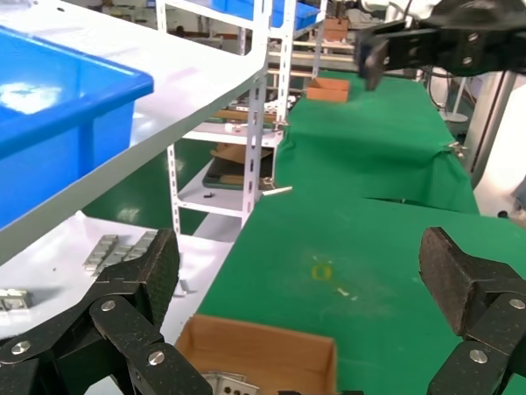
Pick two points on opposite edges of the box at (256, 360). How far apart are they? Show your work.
Real span ≈ 7.5 cm
Opposite edges: (252, 384), (263, 325)
Span in the image = √((263 - 252)² + (384 - 325)²) = 60 px
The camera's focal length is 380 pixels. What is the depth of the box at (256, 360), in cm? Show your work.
Distance = focal length × real span / span in the image = 380 × 7.5 / 60 = 47.5 cm
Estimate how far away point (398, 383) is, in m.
0.464
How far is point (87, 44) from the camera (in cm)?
63.0
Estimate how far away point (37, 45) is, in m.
0.326
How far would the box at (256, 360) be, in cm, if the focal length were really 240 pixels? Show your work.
Distance = focal length × real span / span in the image = 240 × 7.5 / 60 = 30.0 cm
